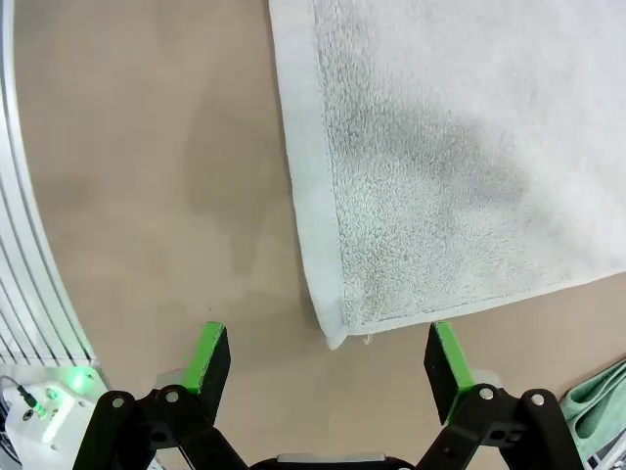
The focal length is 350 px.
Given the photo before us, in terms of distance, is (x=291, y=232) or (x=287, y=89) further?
(x=291, y=232)

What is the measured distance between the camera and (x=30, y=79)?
0.12 meters

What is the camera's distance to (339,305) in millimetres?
181

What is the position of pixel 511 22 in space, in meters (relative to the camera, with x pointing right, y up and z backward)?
(0.094, 0.106, -0.128)

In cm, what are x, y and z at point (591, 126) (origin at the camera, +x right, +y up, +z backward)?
(15.9, 6.7, -15.2)

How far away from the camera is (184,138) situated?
140mm

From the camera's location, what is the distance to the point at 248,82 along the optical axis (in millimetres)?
134

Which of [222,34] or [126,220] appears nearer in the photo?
[222,34]

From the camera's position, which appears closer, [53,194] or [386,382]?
[53,194]

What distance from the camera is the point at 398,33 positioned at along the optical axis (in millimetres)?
130

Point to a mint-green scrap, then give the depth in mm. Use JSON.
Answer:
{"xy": [602, 397], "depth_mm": 244}

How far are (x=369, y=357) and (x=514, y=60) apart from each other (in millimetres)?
179

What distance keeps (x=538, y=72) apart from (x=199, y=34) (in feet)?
0.53

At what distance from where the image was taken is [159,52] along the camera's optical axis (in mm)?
123

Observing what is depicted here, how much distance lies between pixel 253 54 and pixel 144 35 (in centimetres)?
4.9

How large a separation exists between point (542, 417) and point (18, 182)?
418mm

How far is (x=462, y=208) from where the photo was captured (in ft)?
0.54

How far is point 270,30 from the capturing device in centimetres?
12.6
